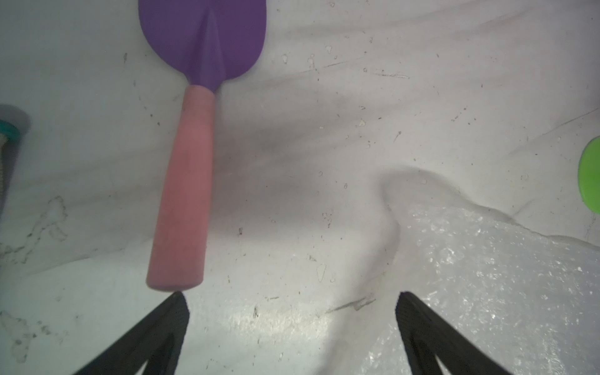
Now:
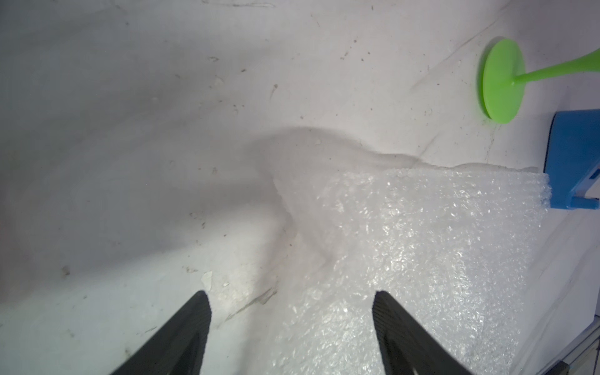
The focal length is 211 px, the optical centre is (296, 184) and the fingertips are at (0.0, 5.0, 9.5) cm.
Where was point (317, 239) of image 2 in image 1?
[411, 266]
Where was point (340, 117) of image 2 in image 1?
[445, 166]
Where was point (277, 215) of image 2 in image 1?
[382, 234]
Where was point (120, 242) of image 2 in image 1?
[275, 221]
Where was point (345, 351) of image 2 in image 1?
out of view
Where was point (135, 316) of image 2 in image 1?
[268, 282]
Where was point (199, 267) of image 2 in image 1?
[318, 259]
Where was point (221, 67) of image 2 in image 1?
[366, 113]
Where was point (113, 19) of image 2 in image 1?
[311, 76]
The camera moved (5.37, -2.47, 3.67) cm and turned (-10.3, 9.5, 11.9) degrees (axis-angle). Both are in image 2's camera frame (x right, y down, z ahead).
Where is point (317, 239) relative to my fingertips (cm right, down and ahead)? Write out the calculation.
Match in image 1: (411, 266)
Lens distortion: small
Corrected for the turn = (411, 266) rotated by (10.3, -9.5, -11.9) degrees = (374, 202)
Disparity in x = 374 - 317 = 57 px
Pixels from centre = 374 - 296 = 78 px
Depth = (focal length · move right - pixels from centre · move ahead) / disparity = (211 · 5.37 - 78 · 3.67) / 57 = (1133.07 - 286.26) / 57 = 846.81 / 57 = 14.9 cm
Right of the camera ≈ 1.5 cm
Down from the camera ≈ 3.6 cm
Offset = (right, down, depth) - fingertips = (1.5, 3.6, 14.9) - (0.0, 5.0, 9.5) = (1.5, -1.4, 5.4) cm
Is that point where the fingertips would close? no
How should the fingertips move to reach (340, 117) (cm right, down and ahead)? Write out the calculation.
Match in image 1: (445, 166)
Lens distortion: small
Corrected for the turn = (445, 166) rotated by (10.3, -9.5, -11.9) degrees = (393, 105)
Disparity in x = 393 - 340 = 53 px
Pixels from centre = 393 - 296 = 97 px
Depth = (focal length · move right - pixels from centre · move ahead) / disparity = (211 · 5.37 - 97 · 3.67) / 53 = (1133.07 - 355.99) / 53 = 777.08 / 53 = 14.7 cm
Right of the camera ≈ 3.1 cm
Down from the camera ≈ -4.3 cm
Offset = (right, down, depth) - fingertips = (3.1, -4.3, 14.7) - (0.0, 5.0, 9.5) = (3.1, -9.3, 5.2) cm
Is that point where the fingertips would close? no
